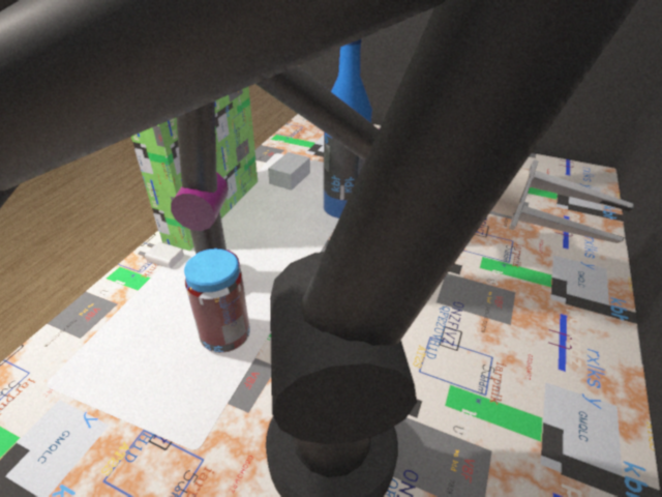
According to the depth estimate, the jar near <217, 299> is 0.492m from the camera.
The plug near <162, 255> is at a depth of 0.676m.
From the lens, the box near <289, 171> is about 0.839m away.
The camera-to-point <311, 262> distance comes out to 0.349m.
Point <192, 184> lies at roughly 0.529m from the camera.
